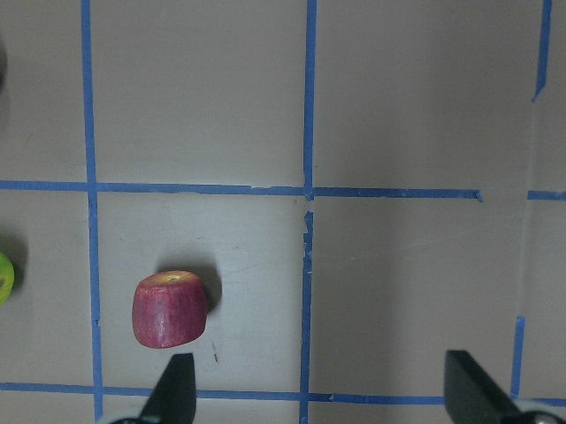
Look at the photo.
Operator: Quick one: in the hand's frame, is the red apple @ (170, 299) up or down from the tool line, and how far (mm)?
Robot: 53 mm down
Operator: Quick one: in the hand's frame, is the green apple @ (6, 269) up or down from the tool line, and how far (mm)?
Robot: 36 mm down
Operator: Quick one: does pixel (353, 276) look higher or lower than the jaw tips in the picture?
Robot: higher
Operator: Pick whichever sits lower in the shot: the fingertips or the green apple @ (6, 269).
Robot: the fingertips
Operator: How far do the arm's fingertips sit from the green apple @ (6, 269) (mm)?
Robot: 424 mm
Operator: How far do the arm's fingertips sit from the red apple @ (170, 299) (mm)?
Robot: 269 mm
